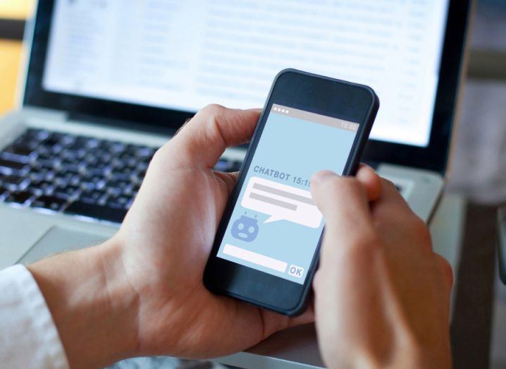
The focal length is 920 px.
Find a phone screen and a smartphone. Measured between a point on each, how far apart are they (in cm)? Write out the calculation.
Phone screen: pixel (285, 192), depth ≈ 51.4 cm
Smartphone: pixel (282, 190), depth ≈ 51.5 cm
Offset across the image ≈ 0.2 cm
Depth offset = 51.5 − 51.4 = 0.1 cm
Distance = √(offset across the image² + depth offset²) = √(0.2² + 0.1²) = 0.2 cm
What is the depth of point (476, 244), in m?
0.620
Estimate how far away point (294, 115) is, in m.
0.527
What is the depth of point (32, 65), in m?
0.714
